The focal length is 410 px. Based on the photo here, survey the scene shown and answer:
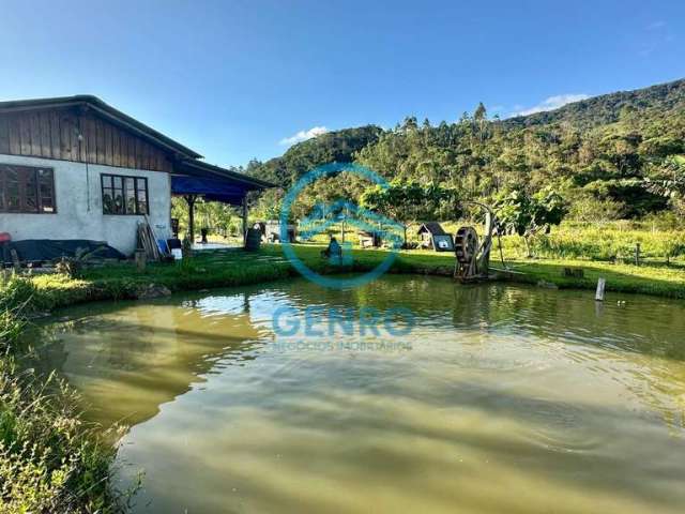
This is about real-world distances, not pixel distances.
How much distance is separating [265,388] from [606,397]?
13.5 ft

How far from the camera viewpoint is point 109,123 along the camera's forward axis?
45.3 feet

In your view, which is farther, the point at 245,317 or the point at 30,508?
the point at 245,317

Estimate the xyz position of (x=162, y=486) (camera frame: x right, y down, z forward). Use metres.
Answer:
(-1.40, 1.79, 3.21)

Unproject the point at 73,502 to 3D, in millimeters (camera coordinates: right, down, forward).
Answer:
(-1630, 1487, 2500)

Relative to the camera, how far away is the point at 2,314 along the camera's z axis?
6051 millimetres

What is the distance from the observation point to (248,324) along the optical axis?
8180mm

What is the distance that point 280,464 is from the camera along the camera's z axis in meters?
3.53

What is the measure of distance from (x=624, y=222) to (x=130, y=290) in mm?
31600

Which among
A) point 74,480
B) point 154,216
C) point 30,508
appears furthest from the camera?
point 154,216

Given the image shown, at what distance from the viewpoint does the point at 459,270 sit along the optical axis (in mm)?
14438

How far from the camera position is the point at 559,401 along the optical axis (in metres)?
4.85

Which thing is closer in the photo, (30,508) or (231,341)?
(30,508)

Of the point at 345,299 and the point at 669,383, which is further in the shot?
the point at 345,299

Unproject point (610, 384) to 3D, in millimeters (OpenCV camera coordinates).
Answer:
(3486, 1663, 5367)

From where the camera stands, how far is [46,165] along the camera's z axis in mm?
12297

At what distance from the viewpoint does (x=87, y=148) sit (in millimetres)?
13203

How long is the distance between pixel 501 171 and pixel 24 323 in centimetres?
5065

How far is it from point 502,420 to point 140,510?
341 cm

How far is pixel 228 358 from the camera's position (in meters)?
6.22

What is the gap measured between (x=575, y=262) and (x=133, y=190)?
58.0 ft

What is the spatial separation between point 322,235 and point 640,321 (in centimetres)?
2903

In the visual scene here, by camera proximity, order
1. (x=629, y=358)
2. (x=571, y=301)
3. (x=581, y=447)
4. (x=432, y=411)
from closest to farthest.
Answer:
(x=581, y=447) → (x=432, y=411) → (x=629, y=358) → (x=571, y=301)
